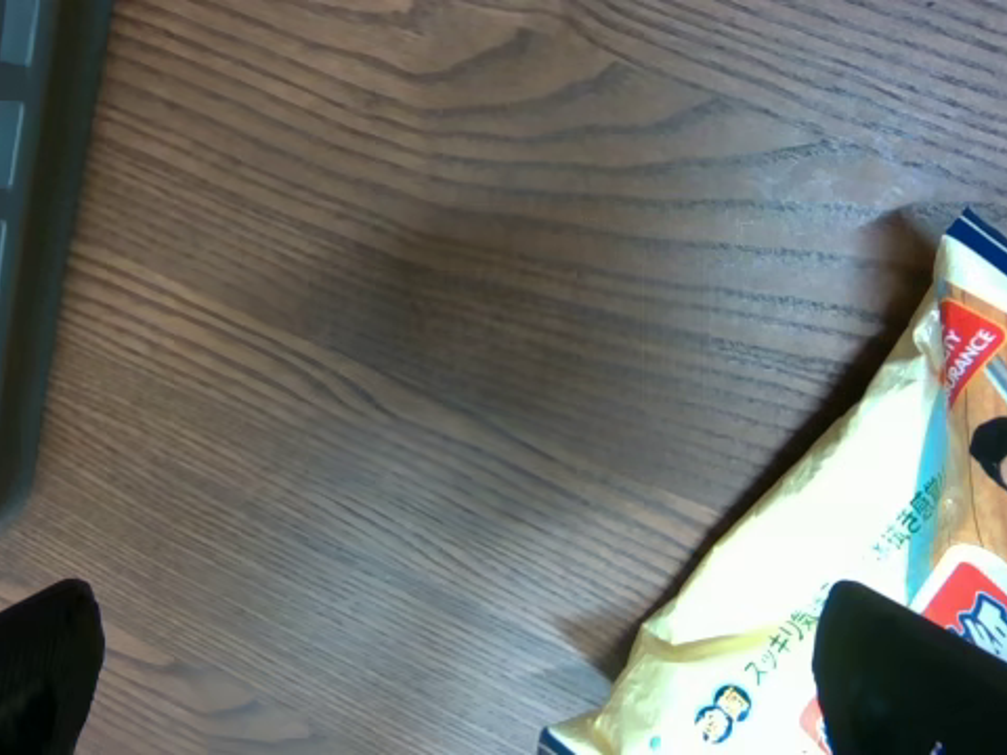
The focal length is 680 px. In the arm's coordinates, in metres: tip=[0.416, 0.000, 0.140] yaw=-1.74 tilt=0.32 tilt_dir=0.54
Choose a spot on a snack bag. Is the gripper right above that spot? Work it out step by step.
Snack bag: at (938, 504)
Going straight down, the gripper lands at: (532, 389)
Offset right in the image ≈ 0.116 m
Offset up in the image ≈ -0.018 m
Image right, in the arm's axes = (cos(yaw), sin(yaw)) = (cos(-1.74), sin(-1.74)) = (-0.168, -0.986)
Image up, in the arm's axes = (-sin(yaw), cos(yaw)) = (0.986, -0.168)
Move = offset right · image right + offset up · image up = 0.116 · (-0.168, -0.986) + (-0.018) · (0.986, -0.168) = (-0.037, -0.111) m
New position = tip + move = (0.416, 0.000) + (-0.037, -0.111) = (0.379, -0.111) m
Distance to move = √((-0.037)² + (-0.111)²) = 0.117 m
Lined up (within 0.02 m)? 0.117 ≥ 0.02, so no
